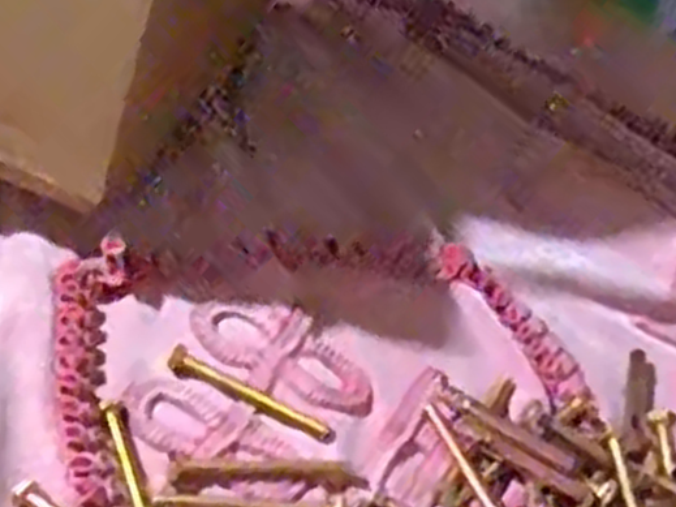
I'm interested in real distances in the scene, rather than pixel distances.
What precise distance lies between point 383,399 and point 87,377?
0.586 ft

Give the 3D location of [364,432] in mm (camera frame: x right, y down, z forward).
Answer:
(14, 105, 616)

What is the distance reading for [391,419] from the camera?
2.051 ft

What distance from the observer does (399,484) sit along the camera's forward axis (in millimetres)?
596

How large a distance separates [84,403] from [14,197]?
21.8cm

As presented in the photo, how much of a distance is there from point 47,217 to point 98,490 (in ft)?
0.897

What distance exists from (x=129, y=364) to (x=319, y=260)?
0.491ft

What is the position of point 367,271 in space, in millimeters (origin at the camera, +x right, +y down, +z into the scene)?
(18, 12, 701)

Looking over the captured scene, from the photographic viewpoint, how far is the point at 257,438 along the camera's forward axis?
601mm

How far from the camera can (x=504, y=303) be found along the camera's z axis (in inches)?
27.46

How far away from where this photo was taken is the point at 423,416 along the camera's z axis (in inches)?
24.84

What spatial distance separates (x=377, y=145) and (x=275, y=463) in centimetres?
28.5

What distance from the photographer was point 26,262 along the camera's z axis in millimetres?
662

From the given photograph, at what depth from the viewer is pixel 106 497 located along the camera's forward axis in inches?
21.31

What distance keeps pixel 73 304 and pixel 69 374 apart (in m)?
0.056

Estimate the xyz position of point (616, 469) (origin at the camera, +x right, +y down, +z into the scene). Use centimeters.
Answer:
(15.0, 11.9, 59.5)

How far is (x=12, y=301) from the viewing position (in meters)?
0.635

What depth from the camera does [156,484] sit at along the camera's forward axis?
562 mm
